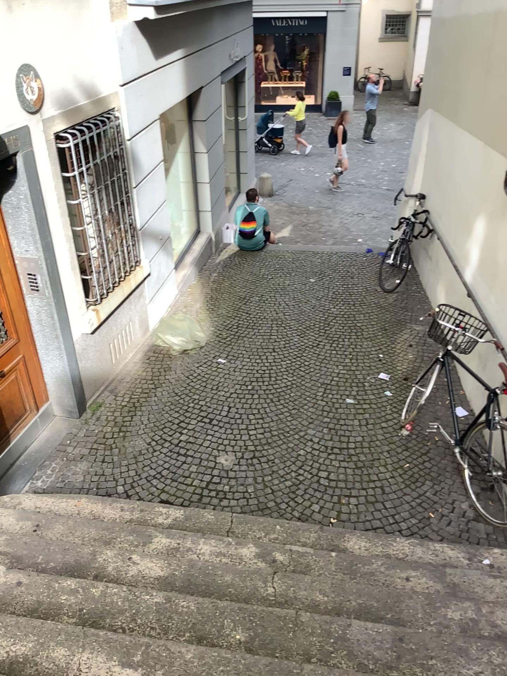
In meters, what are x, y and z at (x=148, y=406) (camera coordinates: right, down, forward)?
(-0.90, 0.66, 4.83)

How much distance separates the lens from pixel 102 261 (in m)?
4.64

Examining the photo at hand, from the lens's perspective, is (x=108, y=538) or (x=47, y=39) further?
(x=47, y=39)

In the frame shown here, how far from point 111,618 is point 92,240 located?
2.89 meters

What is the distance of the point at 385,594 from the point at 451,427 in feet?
5.63

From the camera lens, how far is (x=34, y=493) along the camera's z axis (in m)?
3.81

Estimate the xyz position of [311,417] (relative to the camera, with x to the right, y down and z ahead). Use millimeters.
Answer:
(501, 732, 4734)

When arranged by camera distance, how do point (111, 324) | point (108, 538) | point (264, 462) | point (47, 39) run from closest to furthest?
point (108, 538) < point (47, 39) < point (264, 462) < point (111, 324)

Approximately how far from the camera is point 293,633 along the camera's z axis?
2.38 m

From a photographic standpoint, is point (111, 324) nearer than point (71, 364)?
No

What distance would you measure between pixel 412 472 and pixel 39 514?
259cm

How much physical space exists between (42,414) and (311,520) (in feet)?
7.61

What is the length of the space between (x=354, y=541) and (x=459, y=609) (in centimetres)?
74

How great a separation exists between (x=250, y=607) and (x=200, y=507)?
4.25 feet

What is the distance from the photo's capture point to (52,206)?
12.8ft

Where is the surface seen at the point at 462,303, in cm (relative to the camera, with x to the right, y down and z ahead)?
(186, -24, 497)

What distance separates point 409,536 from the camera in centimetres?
354

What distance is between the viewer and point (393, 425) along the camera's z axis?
4637 millimetres

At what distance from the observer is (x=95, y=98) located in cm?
432

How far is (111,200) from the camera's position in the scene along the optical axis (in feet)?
15.2

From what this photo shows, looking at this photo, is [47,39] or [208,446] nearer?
[47,39]

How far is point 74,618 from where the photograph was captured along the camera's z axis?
2.40m

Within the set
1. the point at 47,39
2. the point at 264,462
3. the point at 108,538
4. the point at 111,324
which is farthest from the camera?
the point at 111,324
